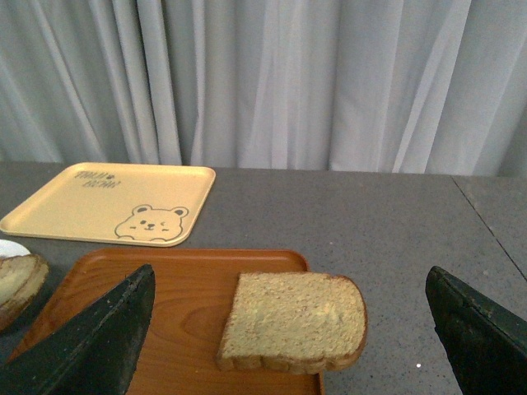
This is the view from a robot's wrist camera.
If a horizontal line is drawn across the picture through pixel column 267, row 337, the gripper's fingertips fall above it.
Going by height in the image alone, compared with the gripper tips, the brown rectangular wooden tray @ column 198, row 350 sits lower.
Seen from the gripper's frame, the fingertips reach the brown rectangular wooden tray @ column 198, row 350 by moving 3.0 inches to the left, 9.3 inches down and 5.6 inches forward.
